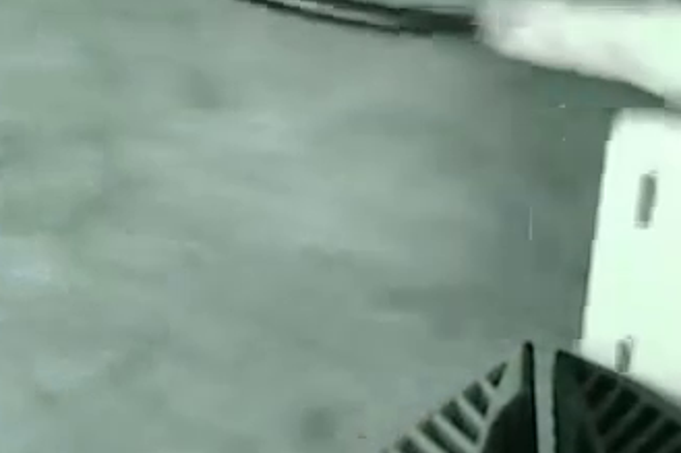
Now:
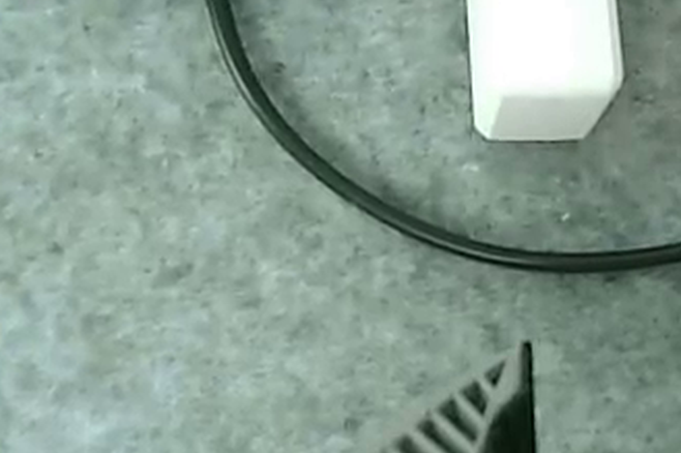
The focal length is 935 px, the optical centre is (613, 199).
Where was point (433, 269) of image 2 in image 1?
out of view
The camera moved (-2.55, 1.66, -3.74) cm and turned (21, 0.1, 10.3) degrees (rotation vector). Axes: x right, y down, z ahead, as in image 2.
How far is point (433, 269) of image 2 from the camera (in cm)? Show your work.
Match in image 1: out of view, so can't triangulate
Depth by eye ≈ 15.7 cm
